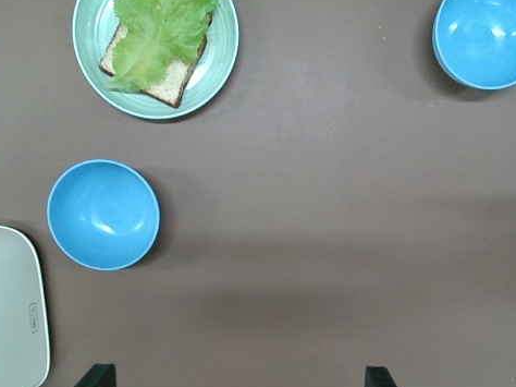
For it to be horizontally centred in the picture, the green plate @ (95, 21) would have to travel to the right.
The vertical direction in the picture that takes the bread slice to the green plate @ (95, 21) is up.
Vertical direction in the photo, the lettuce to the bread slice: down.
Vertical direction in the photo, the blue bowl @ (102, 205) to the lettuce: up.
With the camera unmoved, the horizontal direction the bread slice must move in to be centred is right.
